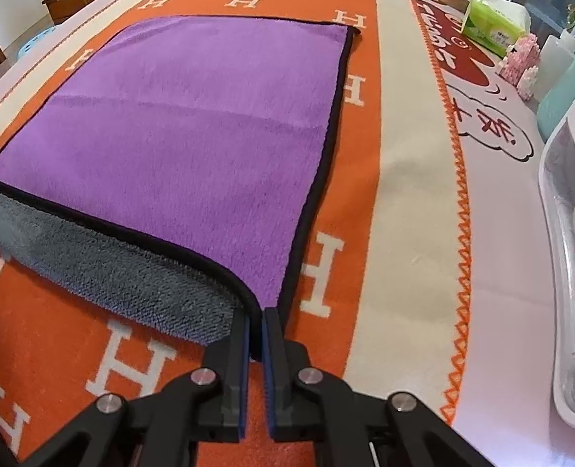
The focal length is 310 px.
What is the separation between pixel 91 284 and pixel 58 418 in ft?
0.283

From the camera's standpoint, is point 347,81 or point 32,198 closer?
point 32,198

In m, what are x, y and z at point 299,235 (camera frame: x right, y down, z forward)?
(0.007, 0.001, 0.168)

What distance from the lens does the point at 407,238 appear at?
0.179 meters

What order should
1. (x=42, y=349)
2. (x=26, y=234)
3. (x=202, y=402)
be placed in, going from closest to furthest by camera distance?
(x=202, y=402) → (x=42, y=349) → (x=26, y=234)

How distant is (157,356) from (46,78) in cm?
36.2

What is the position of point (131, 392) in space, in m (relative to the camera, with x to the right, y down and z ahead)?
(-0.079, 0.084, 0.127)

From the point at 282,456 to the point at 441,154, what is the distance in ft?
0.768

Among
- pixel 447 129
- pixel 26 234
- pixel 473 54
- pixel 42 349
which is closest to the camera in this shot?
pixel 42 349

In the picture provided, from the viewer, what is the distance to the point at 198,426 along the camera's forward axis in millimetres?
59

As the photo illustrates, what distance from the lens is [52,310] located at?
140mm

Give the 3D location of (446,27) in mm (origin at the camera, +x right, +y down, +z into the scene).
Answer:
(276, -340, 368)

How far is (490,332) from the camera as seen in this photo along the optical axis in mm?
157

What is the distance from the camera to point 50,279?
0.145m

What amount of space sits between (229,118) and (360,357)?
0.181m

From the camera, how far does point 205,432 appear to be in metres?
0.059

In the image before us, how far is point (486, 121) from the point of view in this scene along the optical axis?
25.2 centimetres

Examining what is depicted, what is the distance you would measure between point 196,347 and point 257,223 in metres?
0.076

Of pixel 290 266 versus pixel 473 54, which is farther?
pixel 473 54

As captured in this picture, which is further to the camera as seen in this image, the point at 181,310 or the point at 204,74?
the point at 204,74

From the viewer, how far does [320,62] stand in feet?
0.824

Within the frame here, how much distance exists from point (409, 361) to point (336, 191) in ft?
0.366

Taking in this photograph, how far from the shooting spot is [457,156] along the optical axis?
0.716ft
